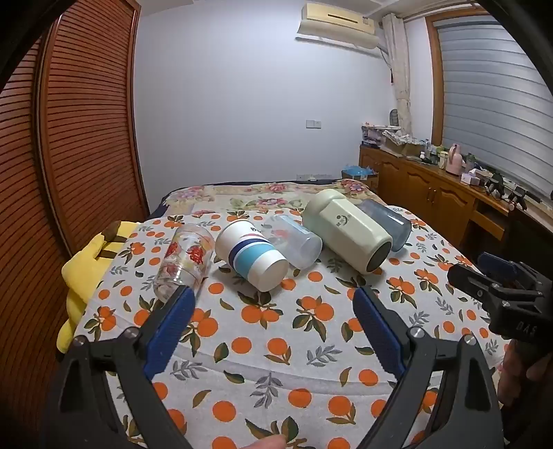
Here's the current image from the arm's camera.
Identify the one closer to the camera: the spot at (251,385) or the spot at (393,254).
Answer: spot at (251,385)
Identify the one closer to the camera: the spot at (128,336) or the spot at (407,281).
Answer: spot at (128,336)
Identify the one closer to the camera: the spot at (315,228) or the spot at (215,78).
Answer: spot at (315,228)
Range to the spot at (246,85) in centimetres? Round it. Number only.
Answer: 170
Work out how far the spot at (407,281) is from the spot at (393,254). (in centimetres) Round it. Number only.
Answer: 7
What's the 3D distance the spot at (251,385) to the spot at (315,228) in centimetres? Round it. Number only.
Answer: 24
What is the Euclidean distance between the spot at (128,336) and the spot at (215,78) in centimetres? Round it. Number only.
Answer: 221
